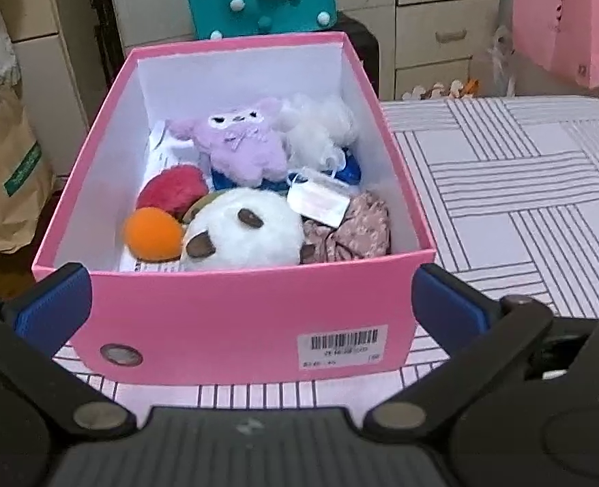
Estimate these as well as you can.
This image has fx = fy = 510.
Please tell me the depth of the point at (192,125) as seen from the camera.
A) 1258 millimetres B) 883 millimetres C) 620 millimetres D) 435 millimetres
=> D)
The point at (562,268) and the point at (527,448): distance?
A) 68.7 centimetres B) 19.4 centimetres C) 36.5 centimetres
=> C)
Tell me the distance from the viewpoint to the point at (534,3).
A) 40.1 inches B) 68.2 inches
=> A)
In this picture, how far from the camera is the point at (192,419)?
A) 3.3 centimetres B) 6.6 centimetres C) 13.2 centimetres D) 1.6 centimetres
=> B)
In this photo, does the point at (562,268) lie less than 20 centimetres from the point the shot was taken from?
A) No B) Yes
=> A)
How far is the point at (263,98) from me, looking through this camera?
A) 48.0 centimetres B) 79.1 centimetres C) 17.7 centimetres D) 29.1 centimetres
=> A)
